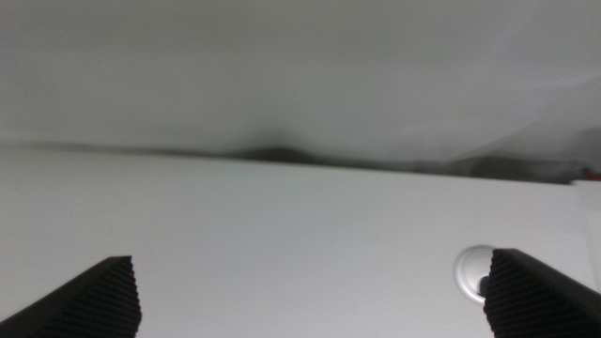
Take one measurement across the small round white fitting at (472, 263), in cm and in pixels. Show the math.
Actual span: about 4.9 cm
Edges: (467, 296), (476, 245)
Apparent span = sqrt((476 - 467)^2 + (296 - 245)^2) = 52 px
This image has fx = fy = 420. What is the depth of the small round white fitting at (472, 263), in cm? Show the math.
Depth = focal length * actual span / apparent span = 420 * 4.9 / 52 = 39.6 cm
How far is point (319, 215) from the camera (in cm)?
42.3
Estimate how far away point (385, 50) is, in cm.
33.2
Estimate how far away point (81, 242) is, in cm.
42.0
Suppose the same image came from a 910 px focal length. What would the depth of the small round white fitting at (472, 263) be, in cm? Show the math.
Depth = focal length * actual span / apparent span = 910 * 4.9 / 52 = 85.8 cm
